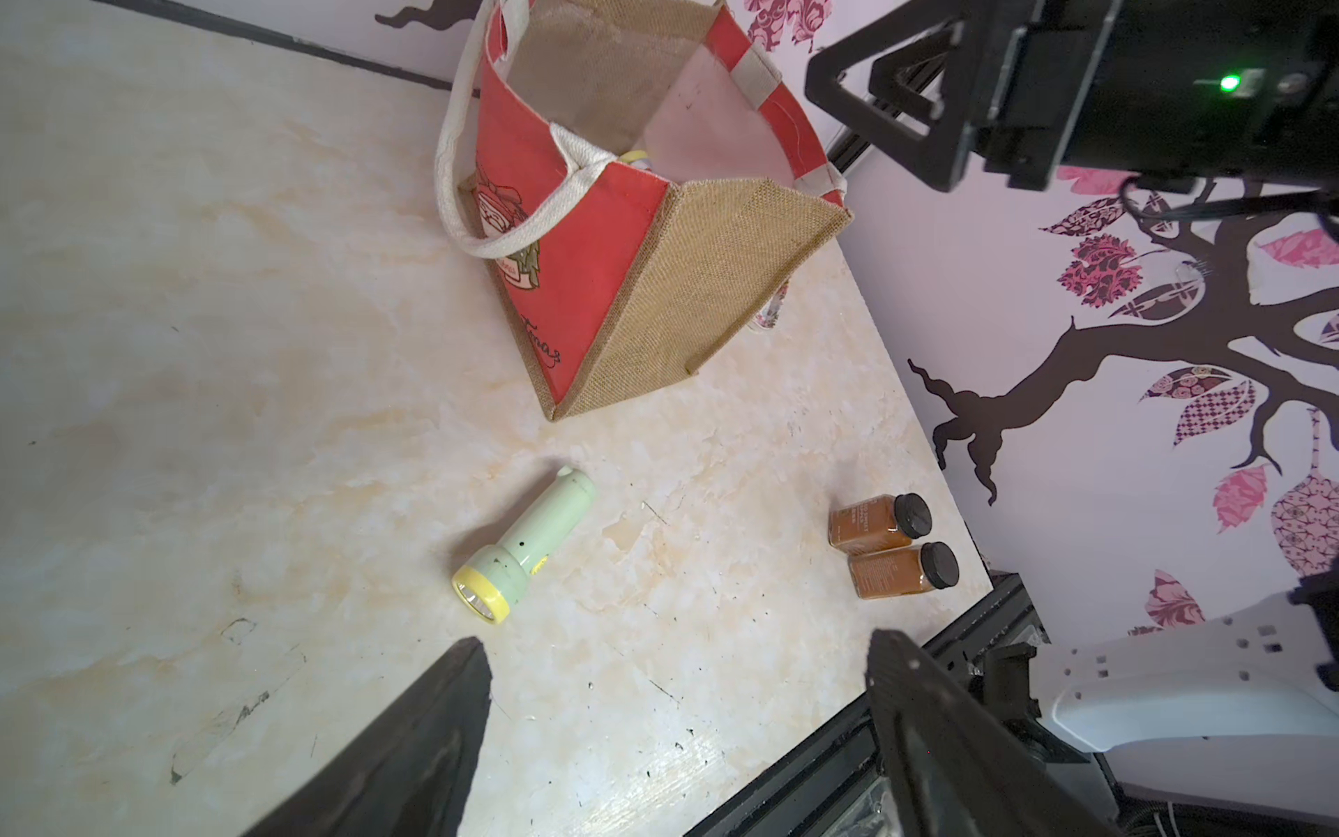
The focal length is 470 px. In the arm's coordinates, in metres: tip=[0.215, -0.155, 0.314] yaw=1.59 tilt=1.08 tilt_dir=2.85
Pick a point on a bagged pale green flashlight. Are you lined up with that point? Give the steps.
Bagged pale green flashlight: pixel (490, 582)
Where the gripper would land if lowered vertically: (463, 685)
Gap right in the picture ≈ -0.001 m
Gap up in the picture ≈ 0.055 m
Picture right, in the arm's axes = (cos(yaw), sin(yaw)) = (cos(1.59), sin(1.59)) = (-0.019, 1.000)
Picture up, in the arm's axes = (-sin(yaw), cos(yaw)) = (-1.000, -0.019)
Move = gap right × picture right + gap up × picture up = -0.001 × (-0.019, 1.000) + 0.055 × (-1.000, -0.019) = (-0.055, -0.002) m
Target = tip + move = (0.215, -0.155) + (-0.055, -0.002) = (0.160, -0.157) m
Distance to move = √((-0.055)² + (-0.002)²) = 0.055 m
Lined up (within 0.02 m)? 0.055 ≥ 0.02, so no
